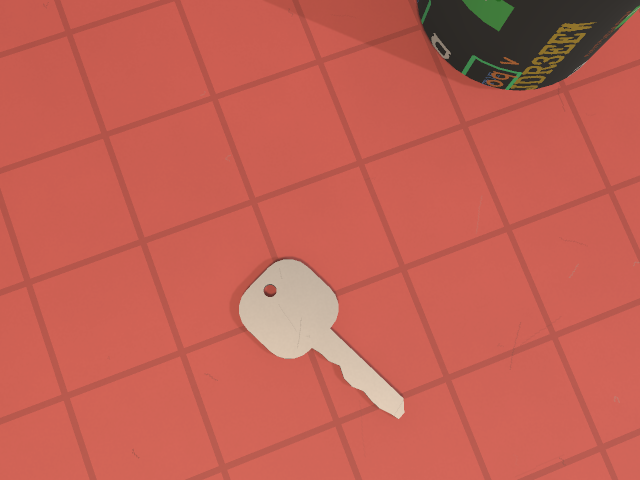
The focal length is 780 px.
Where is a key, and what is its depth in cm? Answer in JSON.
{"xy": [308, 327], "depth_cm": 23.6}
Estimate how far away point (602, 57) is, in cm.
26.0
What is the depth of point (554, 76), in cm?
24.1
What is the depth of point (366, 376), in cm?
23.5
